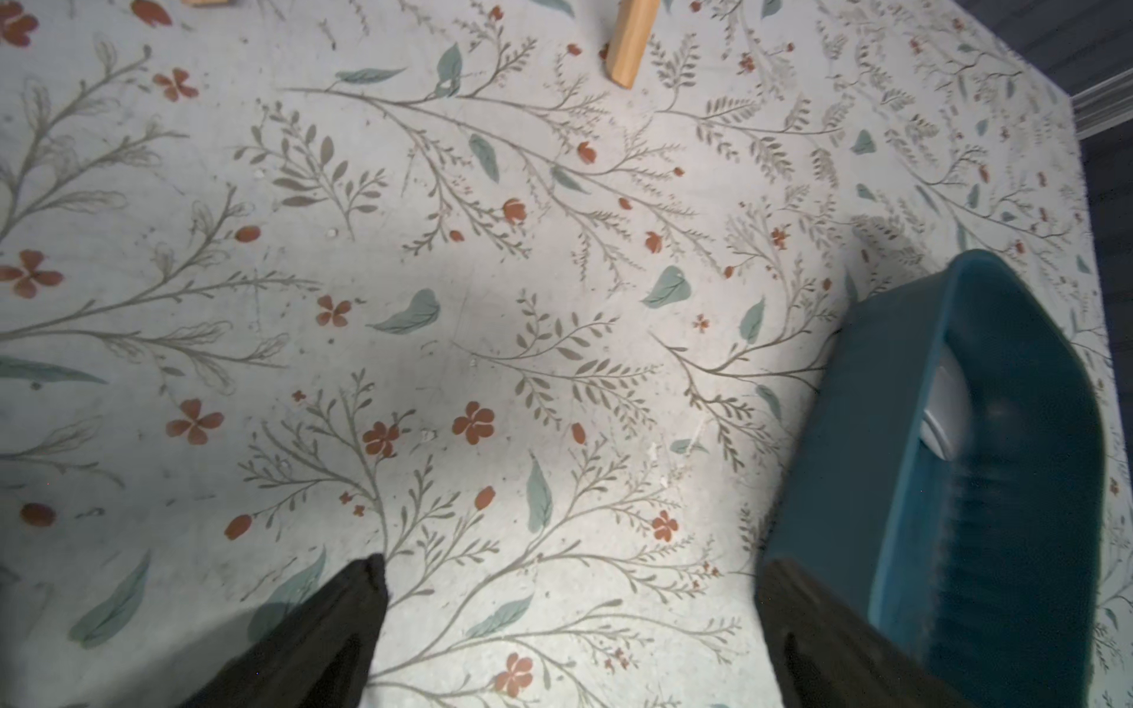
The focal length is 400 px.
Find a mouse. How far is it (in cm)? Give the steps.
Pixel: (945, 411)
Edge pixels: (940, 457), (956, 360)
Apparent size = √((956 - 940)² + (457 - 360)²) = 98 px
Physical size ≈ 6.1 cm
Depth = focal length · physical size / apparent size = 400 · 6.1 / 98 = 24.9 cm
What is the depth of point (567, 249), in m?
0.194
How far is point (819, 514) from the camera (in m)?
0.186
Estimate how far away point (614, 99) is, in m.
0.217
